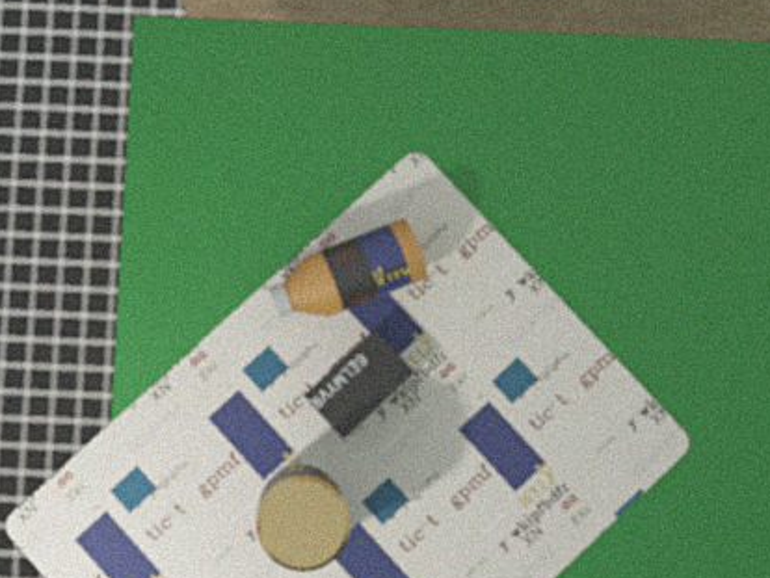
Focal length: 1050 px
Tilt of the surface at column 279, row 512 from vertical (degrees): 90 deg
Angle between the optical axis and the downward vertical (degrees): 7 deg
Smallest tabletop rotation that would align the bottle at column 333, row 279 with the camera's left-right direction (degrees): 22 deg
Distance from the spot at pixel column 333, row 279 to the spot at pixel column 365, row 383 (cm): 9.6 cm
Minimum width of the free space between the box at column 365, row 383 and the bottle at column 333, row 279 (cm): 2.5 cm
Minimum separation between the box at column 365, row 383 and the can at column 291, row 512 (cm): 3.2 cm
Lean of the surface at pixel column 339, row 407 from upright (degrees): 90 deg
